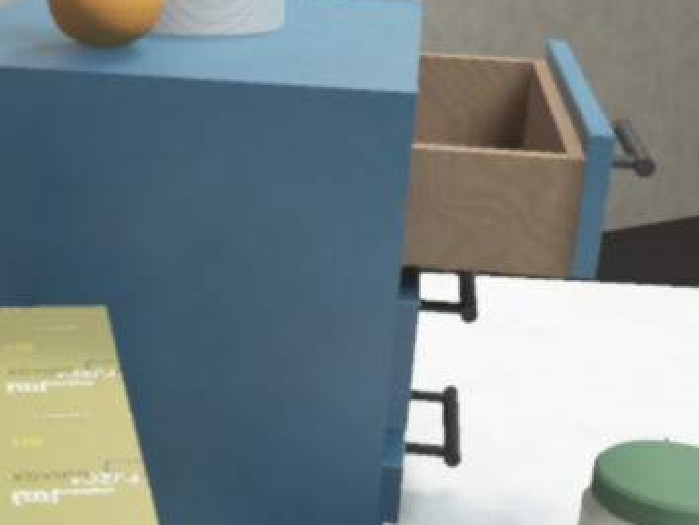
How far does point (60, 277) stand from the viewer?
70.0 cm

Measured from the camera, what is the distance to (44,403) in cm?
54.3

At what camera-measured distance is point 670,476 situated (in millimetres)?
640

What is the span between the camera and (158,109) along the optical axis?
67.2 centimetres

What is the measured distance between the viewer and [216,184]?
0.68 metres

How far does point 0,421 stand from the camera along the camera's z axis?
0.53 metres

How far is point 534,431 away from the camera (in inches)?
40.32

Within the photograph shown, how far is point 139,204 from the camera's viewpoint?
687mm

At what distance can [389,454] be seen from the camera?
2.492 feet
